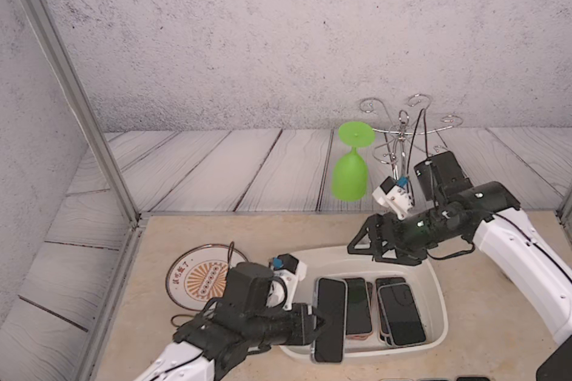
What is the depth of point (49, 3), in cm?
86.4
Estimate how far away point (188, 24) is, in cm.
89.6
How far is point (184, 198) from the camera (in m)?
1.24
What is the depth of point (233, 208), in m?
1.27
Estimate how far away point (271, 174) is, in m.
1.19
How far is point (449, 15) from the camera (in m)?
0.89
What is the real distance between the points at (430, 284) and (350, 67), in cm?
49.6
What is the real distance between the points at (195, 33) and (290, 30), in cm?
18.9
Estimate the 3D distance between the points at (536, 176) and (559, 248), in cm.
19.3
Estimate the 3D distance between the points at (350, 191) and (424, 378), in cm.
42.1
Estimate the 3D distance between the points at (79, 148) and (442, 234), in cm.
83.0
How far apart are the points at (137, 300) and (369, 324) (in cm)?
53.9
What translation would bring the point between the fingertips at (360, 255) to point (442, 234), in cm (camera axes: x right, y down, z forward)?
11.8, -3.4, -11.1
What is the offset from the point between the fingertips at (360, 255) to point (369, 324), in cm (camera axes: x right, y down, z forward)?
3.1, 15.1, 16.3
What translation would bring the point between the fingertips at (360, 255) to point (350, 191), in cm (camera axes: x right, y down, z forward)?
-0.7, -13.6, 18.3
